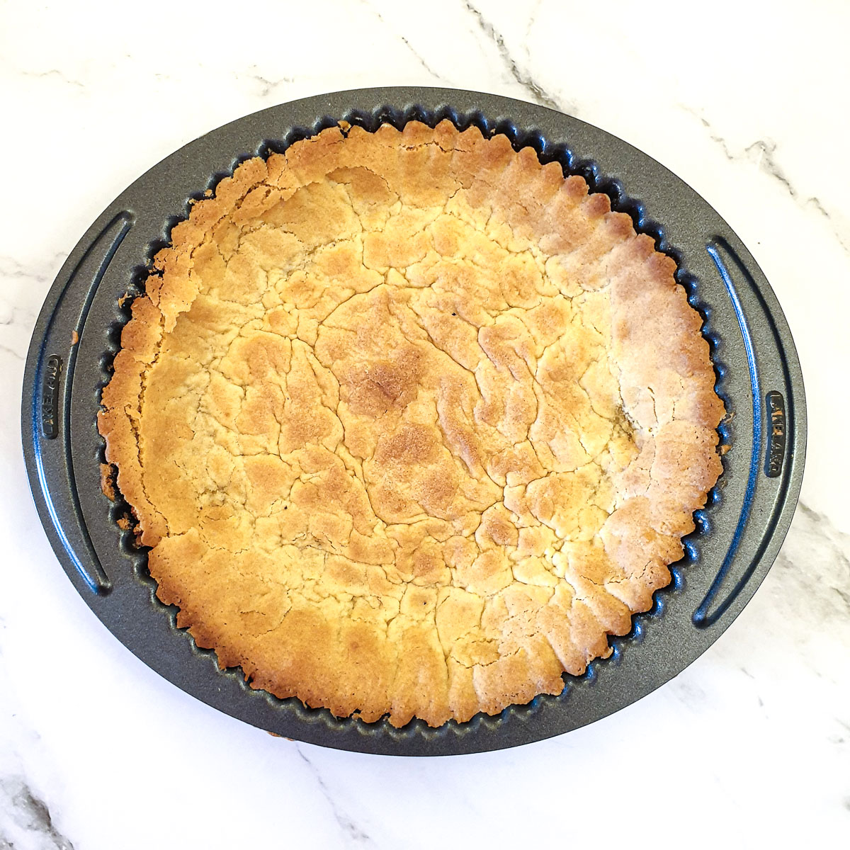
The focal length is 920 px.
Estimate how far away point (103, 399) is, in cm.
36.3
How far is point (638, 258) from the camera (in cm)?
38.1
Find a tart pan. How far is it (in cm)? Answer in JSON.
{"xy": [610, 171], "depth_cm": 38.2}
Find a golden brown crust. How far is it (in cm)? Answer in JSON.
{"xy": [409, 423], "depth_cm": 38.6}
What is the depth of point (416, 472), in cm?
38.5
